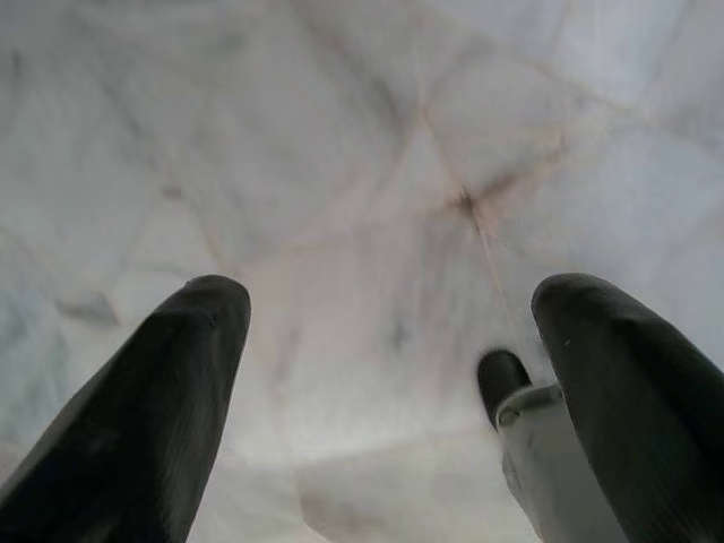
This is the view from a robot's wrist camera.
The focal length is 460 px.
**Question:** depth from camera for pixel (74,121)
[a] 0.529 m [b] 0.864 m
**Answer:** [b]

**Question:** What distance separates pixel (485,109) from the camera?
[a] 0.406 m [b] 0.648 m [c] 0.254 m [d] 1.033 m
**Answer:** [b]

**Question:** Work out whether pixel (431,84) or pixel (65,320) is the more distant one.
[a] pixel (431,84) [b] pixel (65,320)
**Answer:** [b]

